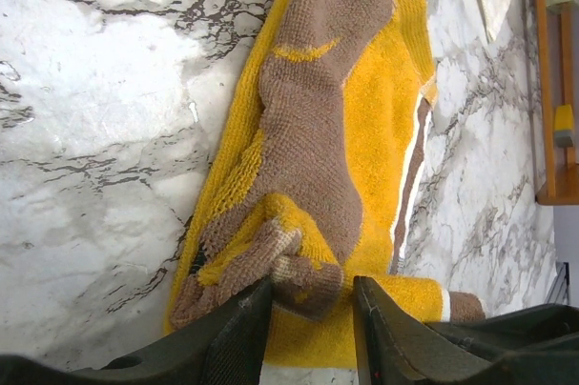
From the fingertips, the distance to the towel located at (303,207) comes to three centimetres.
